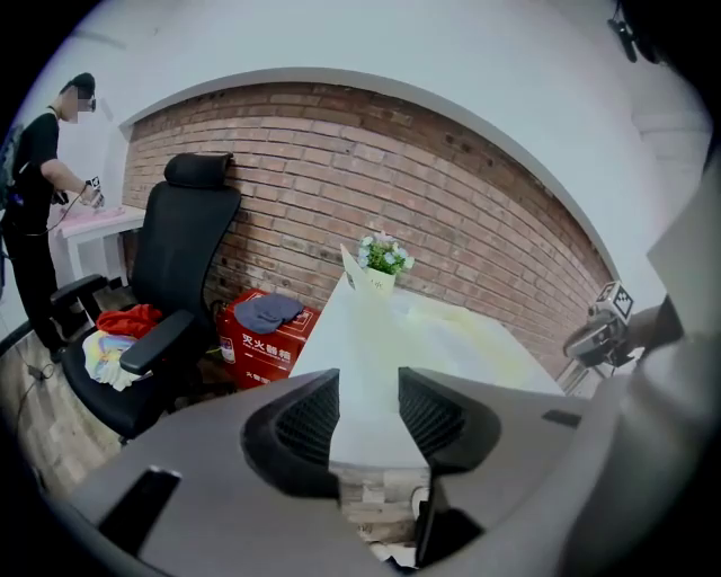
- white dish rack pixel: Not in frame.
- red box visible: 1.
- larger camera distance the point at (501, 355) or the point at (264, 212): The point at (264, 212).
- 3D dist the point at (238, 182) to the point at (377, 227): 25.1 in.
